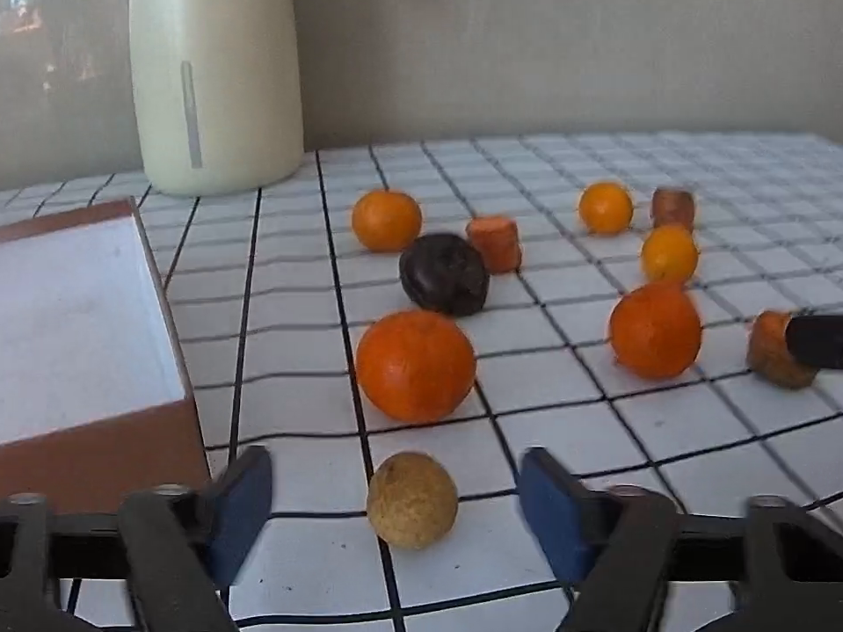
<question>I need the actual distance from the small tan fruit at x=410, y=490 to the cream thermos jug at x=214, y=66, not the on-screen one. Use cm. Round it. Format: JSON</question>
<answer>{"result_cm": 36}</answer>
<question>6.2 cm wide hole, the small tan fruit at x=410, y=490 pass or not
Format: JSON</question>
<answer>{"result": true}</answer>
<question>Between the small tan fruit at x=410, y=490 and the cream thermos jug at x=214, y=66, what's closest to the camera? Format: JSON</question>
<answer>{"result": "small tan fruit"}</answer>
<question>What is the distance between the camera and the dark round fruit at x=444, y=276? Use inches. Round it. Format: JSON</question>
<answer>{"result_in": 12}</answer>
